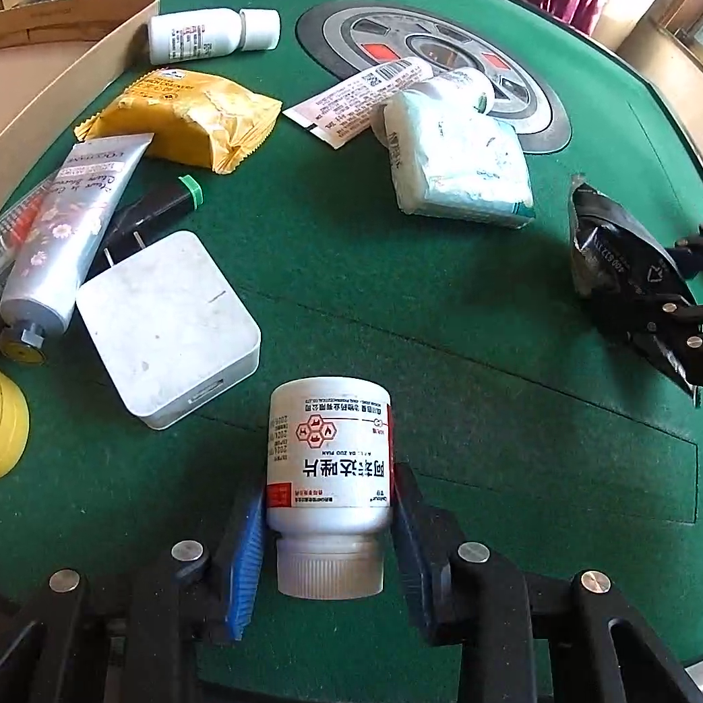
Prompt: If the gripper ignored the item closer to the image's top edge, which of the packet at x=206, y=120 or the silver hand-cream tube would it pick?
Response: the silver hand-cream tube

Prompt: Camera's view: is leftward or rightward the way to push the silver hand-cream tube so it ends up touching the packet at x=206, y=120?
Response: rightward

Prompt: Swinging the camera left or right: which one points it more at the silver hand-cream tube?
Response: left

Prompt: From the camera's viewpoint, on which side of the packet at x=206, y=120 is the white pill bottle at x=330, y=427 not located: right or left?
Response: left

Prompt: Suppose the image is mirrored across its horizontal midline. Is the white box at x=172, y=333 then right or left of centre?
Response: left

